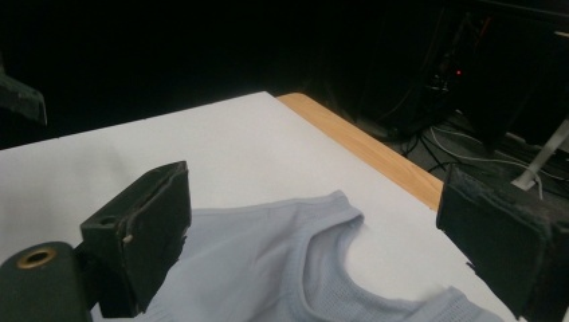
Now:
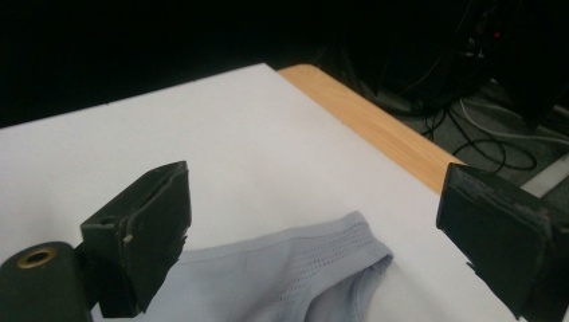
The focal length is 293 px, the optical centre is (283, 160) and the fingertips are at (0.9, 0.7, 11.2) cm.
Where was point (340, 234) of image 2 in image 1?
[329, 203]
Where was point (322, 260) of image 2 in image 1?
[317, 216]
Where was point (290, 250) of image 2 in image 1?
[294, 210]
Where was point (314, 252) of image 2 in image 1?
[312, 212]
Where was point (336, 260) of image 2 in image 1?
[326, 217]
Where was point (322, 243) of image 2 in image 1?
[316, 207]
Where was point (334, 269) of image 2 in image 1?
[324, 221]
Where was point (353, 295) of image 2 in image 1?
[338, 242]
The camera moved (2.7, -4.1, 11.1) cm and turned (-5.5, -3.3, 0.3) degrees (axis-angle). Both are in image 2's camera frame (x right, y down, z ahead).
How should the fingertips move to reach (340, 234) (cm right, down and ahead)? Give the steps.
Match in image 1: (329, 203)
Lens distortion: small
With the camera's turn undone = (329, 203) rotated by (5.5, 3.3, -0.3) degrees = (346, 175)
Parallax in y = 175 − 234 = -59 px
Pixels from centre = 175 − 160 = 15 px
Depth = (focal length × move down − pixels from centre × move ahead) / parallax = (293 × (-4.1) − 15 × 11.1) / (-59) = (-1201.3 − 166.5) / (-59) = -1367.8 / (-59) = 23.2 cm
Right of the camera = (x − centre x) × depth / focal length = (340 − 283) × 23.2 / 293 = 4.5 cm
Down from the camera = (y − centre y) × depth / focal length = (234 − 160) × 23.2 / 293 = 5.9 cm
From the fingertips = (right, down, depth) − fingertips = (4.5, 5.9, 23.2) − (0.9, 0.7, 11.2) = (3.6, 5.2, 12.0) cm
If I closed now, would that point be between the fingertips? no
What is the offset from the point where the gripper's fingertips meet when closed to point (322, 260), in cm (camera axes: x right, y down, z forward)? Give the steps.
Match in image 1: (317, 216)
Lens distortion: small
With the camera's turn undone = (317, 216) rotated by (5.5, 3.3, -0.3) degrees = (334, 187)
Parallax in y = 187 − 260 = -73 px
Pixels from centre = 187 − 160 = 27 px
Depth = (focal length × move down − pixels from centre × move ahead) / parallax = (293 × (-4.1) − 27 × 11.1) / (-73) = (-1201.3 − 299.7) / (-73) = -1501 / (-73) = 20.6 cm
Right of the camera = (x − centre x) × depth / focal length = (322 − 283) × 20.6 / 293 = 2.7 cm
Down from the camera = (y − centre y) × depth / focal length = (260 − 160) × 20.6 / 293 = 7.0 cm
From the fingertips = (right, down, depth) − fingertips = (2.7, 7.0, 20.6) − (0.9, 0.7, 11.2) = (1.8, 6.3, 9.4) cm
If I closed now, would that point be between the fingertips? no
